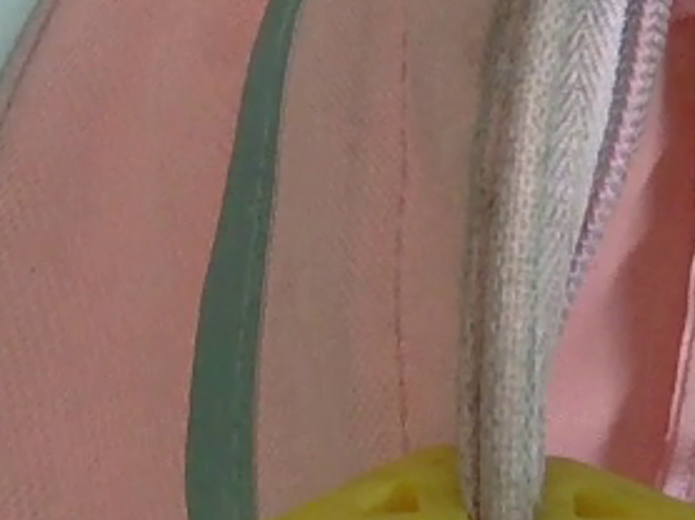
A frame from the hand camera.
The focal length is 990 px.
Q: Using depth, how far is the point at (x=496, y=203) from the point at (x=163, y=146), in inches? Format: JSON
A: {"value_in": 4.9}
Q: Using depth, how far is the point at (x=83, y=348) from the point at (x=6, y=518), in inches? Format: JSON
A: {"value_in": 1.2}
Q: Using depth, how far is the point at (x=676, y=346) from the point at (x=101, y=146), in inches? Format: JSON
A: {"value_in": 4.9}
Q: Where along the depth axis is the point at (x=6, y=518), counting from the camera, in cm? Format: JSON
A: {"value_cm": 17.4}
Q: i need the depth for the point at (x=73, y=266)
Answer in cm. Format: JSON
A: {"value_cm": 19.3}
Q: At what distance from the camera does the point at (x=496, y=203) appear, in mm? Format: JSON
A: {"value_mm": 85}
